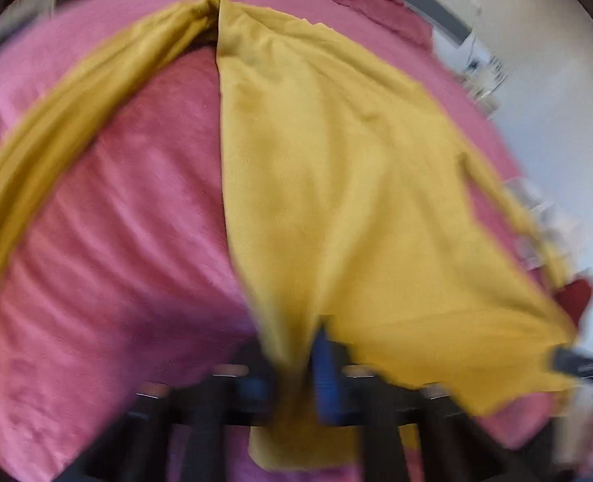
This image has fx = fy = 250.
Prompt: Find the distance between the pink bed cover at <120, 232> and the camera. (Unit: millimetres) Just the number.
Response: 118

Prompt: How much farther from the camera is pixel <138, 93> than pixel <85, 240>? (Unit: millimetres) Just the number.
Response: 53

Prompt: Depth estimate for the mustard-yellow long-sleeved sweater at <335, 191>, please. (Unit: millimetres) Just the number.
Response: 167

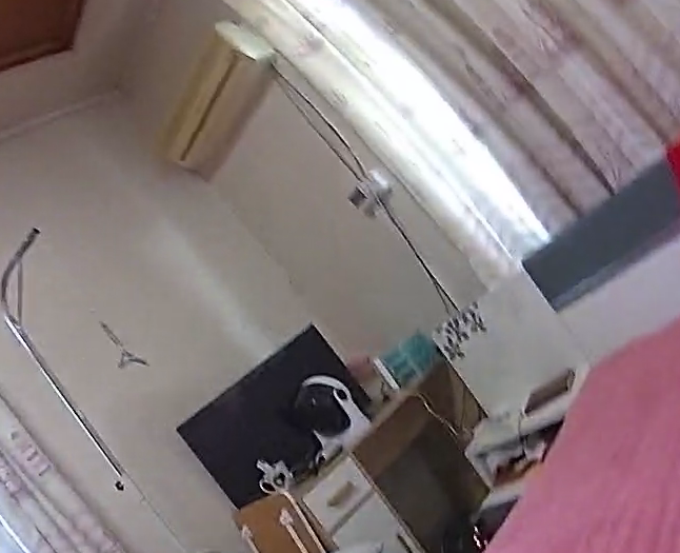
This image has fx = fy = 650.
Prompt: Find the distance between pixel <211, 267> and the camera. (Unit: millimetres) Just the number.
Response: 2942

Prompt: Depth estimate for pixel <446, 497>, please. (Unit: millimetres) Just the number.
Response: 2460

